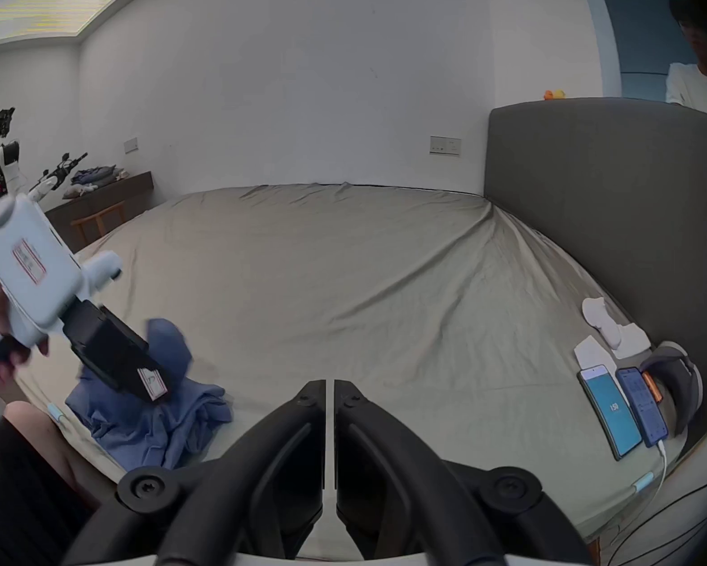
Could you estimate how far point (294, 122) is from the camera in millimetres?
1198

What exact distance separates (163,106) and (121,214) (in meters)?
0.792

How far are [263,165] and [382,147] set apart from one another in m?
0.691

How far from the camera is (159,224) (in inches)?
35.05

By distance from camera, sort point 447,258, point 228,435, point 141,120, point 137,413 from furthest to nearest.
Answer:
point 141,120
point 447,258
point 228,435
point 137,413

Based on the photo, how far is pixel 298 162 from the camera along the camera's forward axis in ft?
4.333

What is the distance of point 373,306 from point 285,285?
17.5 cm

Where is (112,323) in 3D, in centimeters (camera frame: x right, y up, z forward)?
(-20.4, -3.6, 15.1)

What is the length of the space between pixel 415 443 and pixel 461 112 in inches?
59.67

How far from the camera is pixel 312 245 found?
2.111 ft

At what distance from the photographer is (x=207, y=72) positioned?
100.3cm

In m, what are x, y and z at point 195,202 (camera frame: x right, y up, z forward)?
(-0.857, 0.444, 1.171)

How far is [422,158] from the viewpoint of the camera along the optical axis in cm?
126.2

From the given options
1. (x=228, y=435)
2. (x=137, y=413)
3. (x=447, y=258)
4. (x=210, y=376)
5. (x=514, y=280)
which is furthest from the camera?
(x=447, y=258)

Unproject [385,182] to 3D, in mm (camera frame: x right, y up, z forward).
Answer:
(184, 559, 1351)

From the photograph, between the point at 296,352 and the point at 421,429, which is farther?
the point at 296,352

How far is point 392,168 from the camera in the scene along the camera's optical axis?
1305 millimetres

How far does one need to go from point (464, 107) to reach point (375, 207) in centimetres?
83.6

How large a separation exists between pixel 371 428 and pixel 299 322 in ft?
1.084

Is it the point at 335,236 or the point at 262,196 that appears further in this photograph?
the point at 262,196

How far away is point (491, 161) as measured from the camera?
1.121 metres

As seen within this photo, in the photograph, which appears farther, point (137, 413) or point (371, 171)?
point (371, 171)

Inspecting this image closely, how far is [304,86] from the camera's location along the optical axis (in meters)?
1.084
